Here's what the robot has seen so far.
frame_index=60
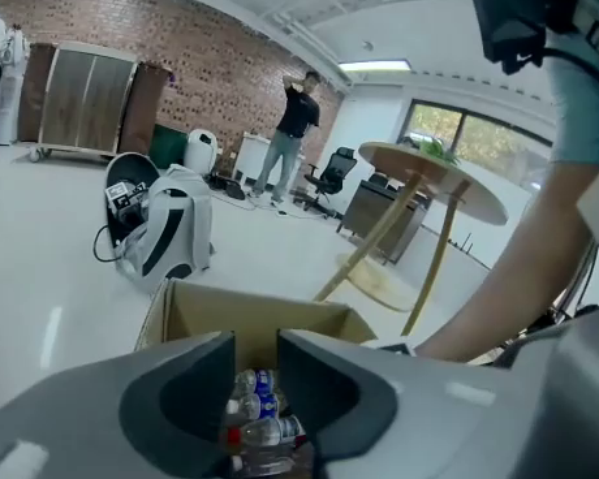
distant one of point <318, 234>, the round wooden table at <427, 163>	Point <318, 234>
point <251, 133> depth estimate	10.1 ft
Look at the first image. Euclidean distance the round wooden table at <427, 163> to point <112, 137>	7.1 ft
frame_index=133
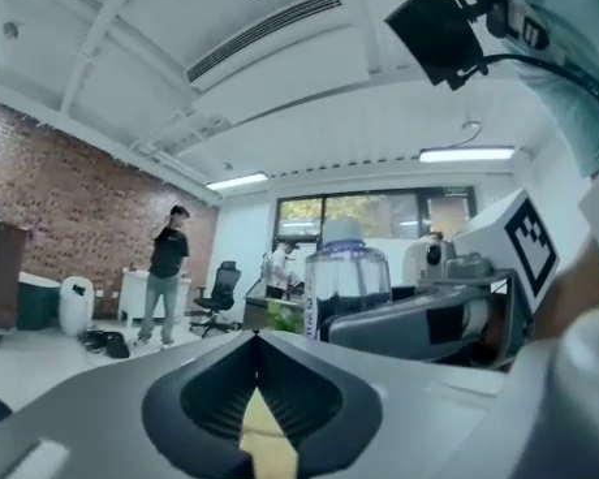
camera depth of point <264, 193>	13.3 ft
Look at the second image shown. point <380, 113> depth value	6.9 ft
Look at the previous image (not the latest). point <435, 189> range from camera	2.2 ft
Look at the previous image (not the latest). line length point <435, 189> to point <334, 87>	13.8 ft
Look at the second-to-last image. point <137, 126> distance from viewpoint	4.1 ft
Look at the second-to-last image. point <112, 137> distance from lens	3.7 ft
